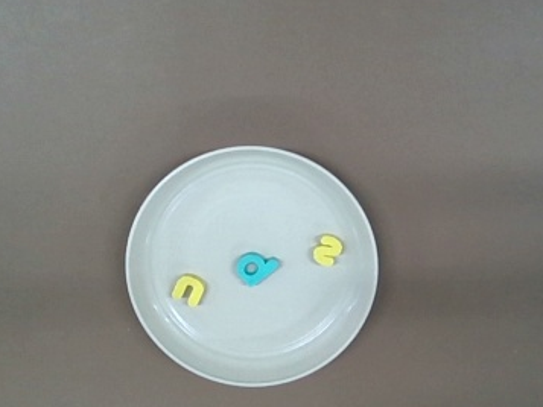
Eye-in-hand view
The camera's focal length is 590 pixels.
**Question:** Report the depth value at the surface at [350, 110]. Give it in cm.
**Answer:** 46.2 cm

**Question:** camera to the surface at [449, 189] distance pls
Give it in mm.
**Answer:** 471 mm

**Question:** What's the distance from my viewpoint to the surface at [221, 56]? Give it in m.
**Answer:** 0.457 m

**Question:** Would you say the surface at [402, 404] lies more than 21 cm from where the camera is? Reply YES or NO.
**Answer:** YES

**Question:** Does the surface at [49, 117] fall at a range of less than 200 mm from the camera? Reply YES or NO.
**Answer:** NO

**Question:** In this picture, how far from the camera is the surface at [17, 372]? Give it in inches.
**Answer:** 20.2 in

